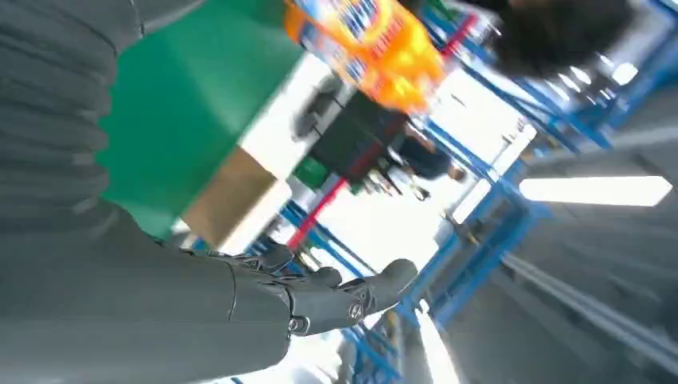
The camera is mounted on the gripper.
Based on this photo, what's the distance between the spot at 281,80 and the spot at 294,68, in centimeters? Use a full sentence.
In the real scene, the spot at 281,80 and the spot at 294,68 are separated by 4.3 cm, point to point.
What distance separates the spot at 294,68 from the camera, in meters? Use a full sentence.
In this image, the depth of the spot at 294,68 is roughly 0.818 m.
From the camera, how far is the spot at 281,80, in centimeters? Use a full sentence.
The camera is separated from the spot at 281,80 by 81.2 cm.
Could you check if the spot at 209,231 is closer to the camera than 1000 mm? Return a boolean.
true
